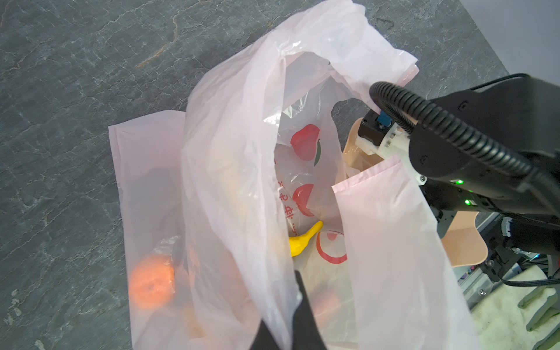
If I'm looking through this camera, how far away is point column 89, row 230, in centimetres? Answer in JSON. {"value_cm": 26.3}
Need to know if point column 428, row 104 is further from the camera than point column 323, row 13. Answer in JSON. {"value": false}
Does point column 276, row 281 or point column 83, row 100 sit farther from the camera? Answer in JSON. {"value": "point column 83, row 100"}
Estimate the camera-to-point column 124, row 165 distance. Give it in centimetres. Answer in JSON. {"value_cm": 28.4}
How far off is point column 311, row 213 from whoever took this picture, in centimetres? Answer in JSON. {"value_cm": 30.1}
